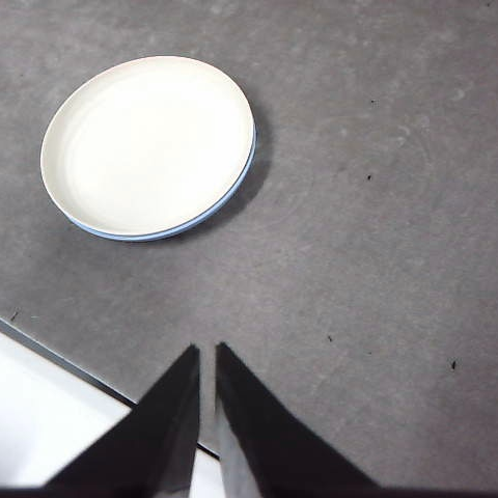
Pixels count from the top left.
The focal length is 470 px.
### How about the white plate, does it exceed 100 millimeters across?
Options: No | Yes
Yes

